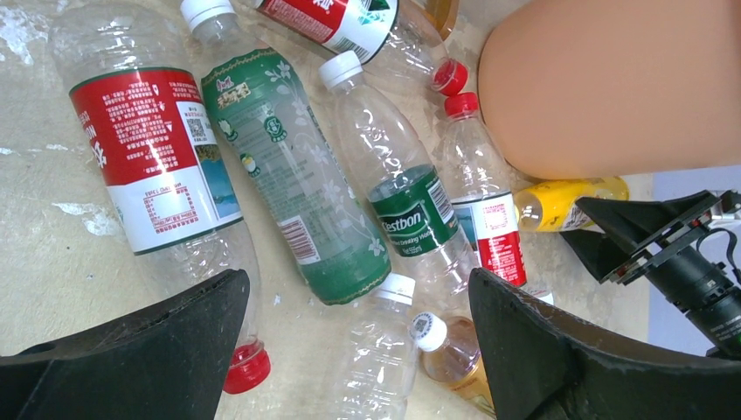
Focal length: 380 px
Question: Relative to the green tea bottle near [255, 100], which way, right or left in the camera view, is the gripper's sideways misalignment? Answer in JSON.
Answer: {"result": "right"}

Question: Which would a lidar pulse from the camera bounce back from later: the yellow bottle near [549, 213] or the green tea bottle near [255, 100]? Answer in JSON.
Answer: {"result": "the yellow bottle"}

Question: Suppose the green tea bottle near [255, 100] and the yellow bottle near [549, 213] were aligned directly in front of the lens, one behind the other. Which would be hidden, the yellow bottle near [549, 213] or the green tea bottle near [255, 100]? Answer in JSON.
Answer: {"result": "the yellow bottle"}

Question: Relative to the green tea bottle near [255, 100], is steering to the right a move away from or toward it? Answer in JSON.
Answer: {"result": "away from"}

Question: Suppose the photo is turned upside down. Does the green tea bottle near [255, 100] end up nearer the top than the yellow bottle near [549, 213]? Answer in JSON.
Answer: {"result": "no"}

